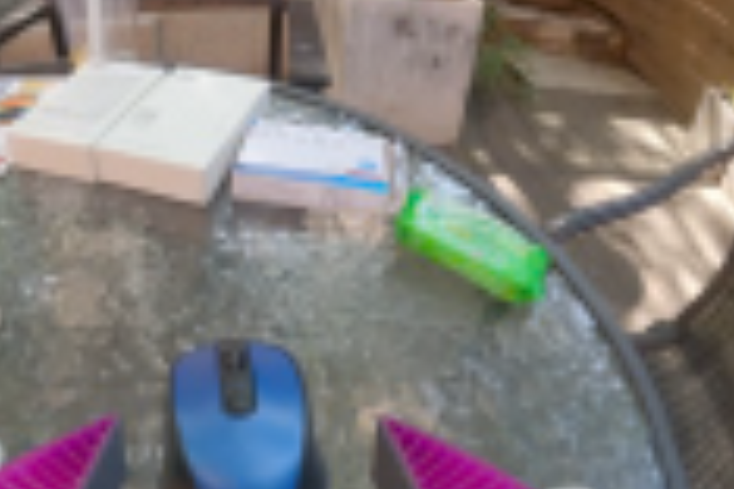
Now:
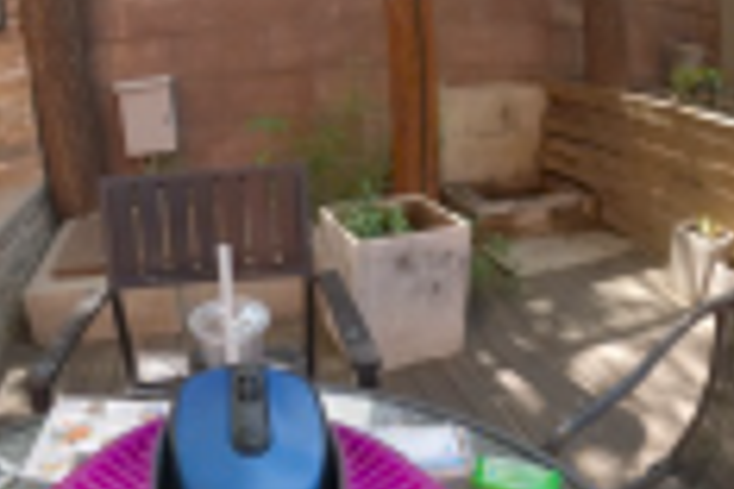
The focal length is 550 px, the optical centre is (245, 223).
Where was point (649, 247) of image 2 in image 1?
[674, 103]
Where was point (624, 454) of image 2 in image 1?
[617, 306]
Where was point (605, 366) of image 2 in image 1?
[609, 202]
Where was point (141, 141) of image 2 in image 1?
out of view
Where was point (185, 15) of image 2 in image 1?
out of view
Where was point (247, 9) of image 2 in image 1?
out of view
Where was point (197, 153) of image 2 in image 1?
out of view
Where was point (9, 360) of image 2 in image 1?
out of view
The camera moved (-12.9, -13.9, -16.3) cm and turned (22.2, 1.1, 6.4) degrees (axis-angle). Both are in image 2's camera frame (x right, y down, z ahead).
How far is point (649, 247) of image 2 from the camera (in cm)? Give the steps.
Match in image 1: (674, 103)
Lens distortion: too large to triangulate
Estimated depth ≈ 243.6 cm
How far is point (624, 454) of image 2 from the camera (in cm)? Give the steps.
Match in image 1: (617, 306)
Lens distortion: too large to triangulate
Estimated depth ≈ 123.1 cm
